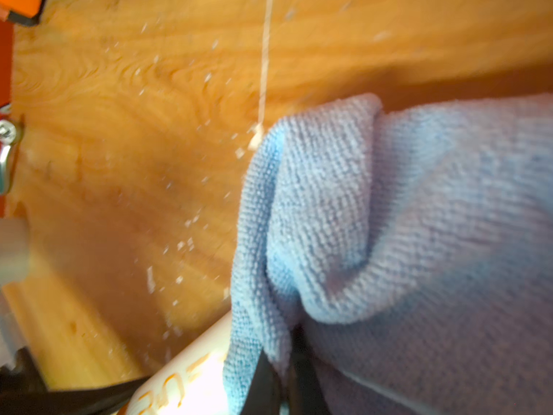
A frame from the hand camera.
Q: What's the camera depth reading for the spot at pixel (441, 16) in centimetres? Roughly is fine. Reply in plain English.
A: About 9 centimetres.
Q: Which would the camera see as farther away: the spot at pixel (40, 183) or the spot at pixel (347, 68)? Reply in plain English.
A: It's the spot at pixel (40, 183).
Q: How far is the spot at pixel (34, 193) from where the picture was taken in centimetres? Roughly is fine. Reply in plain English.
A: That's 44 centimetres.
